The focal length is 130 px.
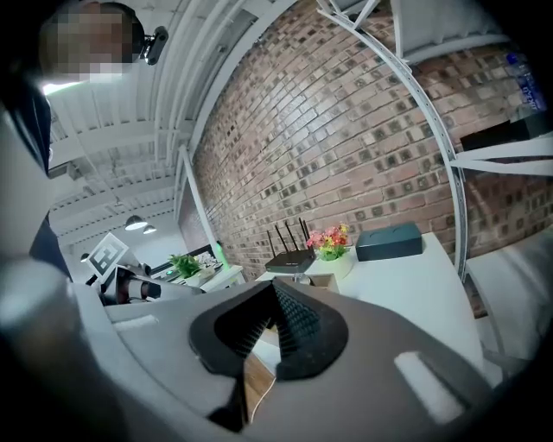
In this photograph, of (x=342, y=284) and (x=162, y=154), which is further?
(x=162, y=154)

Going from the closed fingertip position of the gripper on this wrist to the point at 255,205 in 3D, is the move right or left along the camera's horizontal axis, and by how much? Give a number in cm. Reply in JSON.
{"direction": "left", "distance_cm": 14.7}

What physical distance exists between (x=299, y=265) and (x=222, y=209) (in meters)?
1.194

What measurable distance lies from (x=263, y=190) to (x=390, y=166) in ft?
2.435

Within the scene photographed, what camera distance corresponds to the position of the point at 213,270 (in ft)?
3.303

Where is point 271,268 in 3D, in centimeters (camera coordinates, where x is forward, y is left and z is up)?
(66.4, 1.6, -26.6)

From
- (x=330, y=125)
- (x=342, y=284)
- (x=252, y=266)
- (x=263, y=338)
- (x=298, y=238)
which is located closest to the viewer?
(x=263, y=338)

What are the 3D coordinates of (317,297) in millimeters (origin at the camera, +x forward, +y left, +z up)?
(72, -27, -50)

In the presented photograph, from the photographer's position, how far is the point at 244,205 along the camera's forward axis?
1118 millimetres

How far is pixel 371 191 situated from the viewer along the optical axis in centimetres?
47.0

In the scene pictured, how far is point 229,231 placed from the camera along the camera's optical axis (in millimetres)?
1489

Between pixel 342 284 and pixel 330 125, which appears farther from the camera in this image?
pixel 330 125

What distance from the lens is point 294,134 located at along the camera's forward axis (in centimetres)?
62.8

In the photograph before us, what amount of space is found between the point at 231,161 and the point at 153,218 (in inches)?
178.72

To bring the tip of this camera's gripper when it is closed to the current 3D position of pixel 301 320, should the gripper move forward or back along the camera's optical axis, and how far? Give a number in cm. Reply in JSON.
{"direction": "back", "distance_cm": 4.0}

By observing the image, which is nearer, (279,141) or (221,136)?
(279,141)

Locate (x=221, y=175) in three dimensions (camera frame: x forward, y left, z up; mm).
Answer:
(1259, 549, 439)

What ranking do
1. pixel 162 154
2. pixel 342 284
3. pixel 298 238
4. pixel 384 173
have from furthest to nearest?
pixel 162 154 → pixel 298 238 → pixel 384 173 → pixel 342 284

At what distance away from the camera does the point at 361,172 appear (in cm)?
47.7

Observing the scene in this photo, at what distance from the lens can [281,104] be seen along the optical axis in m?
0.610

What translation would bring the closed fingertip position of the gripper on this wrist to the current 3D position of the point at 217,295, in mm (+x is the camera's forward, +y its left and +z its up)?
(-33, 30, 2)

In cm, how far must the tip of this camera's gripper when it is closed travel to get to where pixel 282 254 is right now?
68.8

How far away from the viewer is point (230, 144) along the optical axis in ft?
3.342

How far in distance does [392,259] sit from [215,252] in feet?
5.765

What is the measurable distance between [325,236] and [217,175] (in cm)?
131.8

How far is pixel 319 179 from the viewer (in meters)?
0.620

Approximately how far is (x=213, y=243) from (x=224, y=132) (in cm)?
130.4
